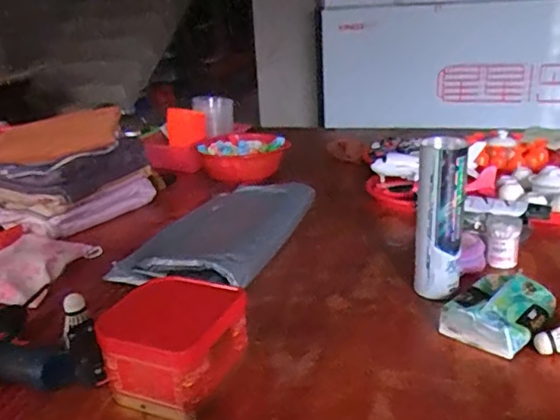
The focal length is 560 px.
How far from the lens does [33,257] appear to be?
37.33 inches

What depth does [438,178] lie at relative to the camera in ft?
2.494

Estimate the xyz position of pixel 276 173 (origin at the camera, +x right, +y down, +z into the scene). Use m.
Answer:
(-0.007, -0.087, 1.307)

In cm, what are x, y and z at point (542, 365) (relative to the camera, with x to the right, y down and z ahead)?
(31.8, 18.9, 67.5)

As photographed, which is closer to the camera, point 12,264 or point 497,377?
point 497,377

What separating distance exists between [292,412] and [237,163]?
2.647ft

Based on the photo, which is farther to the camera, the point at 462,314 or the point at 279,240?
the point at 279,240

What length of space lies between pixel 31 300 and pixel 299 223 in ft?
1.688

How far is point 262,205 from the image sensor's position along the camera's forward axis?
1168 mm

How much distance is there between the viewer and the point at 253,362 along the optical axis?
70.0 cm

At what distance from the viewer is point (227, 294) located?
66.9 cm

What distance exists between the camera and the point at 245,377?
2.202ft

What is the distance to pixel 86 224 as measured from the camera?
1.156m

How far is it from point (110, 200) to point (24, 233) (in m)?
0.185

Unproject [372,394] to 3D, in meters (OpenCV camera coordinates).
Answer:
(0.107, 0.213, 0.642)

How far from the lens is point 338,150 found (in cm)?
153.2

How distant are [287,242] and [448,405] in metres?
0.497

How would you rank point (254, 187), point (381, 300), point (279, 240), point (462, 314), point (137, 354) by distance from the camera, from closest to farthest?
point (137, 354) < point (462, 314) < point (381, 300) < point (279, 240) < point (254, 187)

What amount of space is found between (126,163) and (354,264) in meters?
0.561

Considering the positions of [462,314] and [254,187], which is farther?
[254,187]

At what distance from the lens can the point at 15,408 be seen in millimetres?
655

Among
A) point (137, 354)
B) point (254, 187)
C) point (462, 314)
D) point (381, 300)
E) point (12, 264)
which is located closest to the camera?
point (137, 354)

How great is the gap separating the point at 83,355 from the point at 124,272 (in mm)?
224
